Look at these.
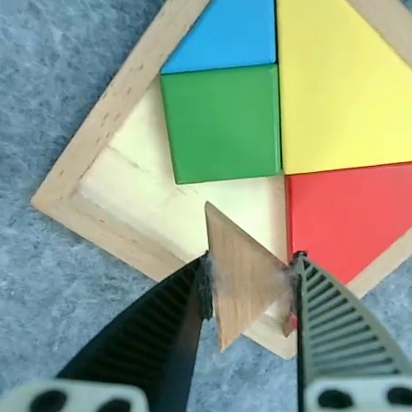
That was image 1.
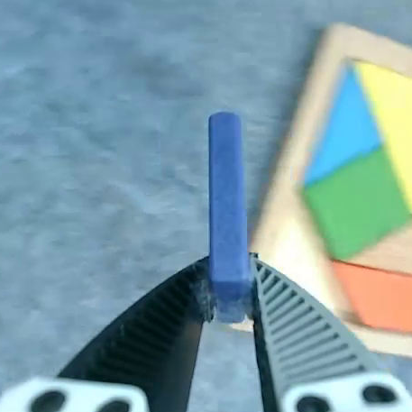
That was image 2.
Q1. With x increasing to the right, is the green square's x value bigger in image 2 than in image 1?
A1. Yes

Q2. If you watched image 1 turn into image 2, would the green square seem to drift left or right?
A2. Right

